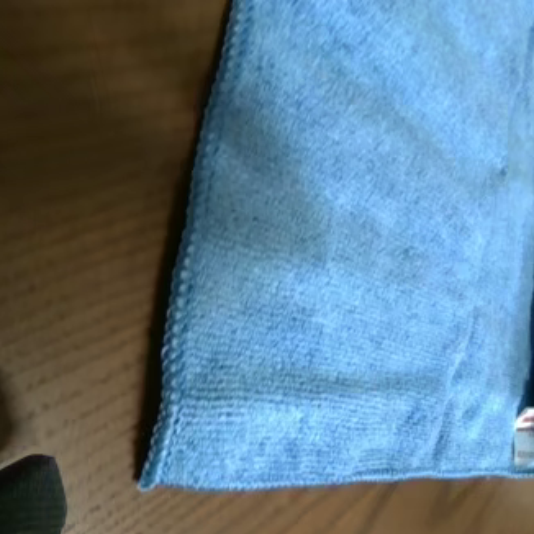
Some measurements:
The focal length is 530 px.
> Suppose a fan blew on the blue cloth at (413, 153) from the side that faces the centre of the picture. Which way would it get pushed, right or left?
right
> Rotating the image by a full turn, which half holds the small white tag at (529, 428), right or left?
right
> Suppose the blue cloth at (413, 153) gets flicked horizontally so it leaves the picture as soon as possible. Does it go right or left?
right
